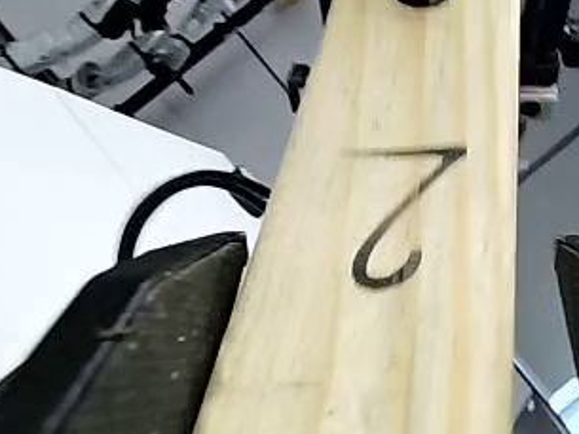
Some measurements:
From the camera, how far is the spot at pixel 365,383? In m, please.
0.082 m.

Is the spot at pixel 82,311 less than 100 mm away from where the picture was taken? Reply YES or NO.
YES.

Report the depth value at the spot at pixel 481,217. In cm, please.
9.3 cm.

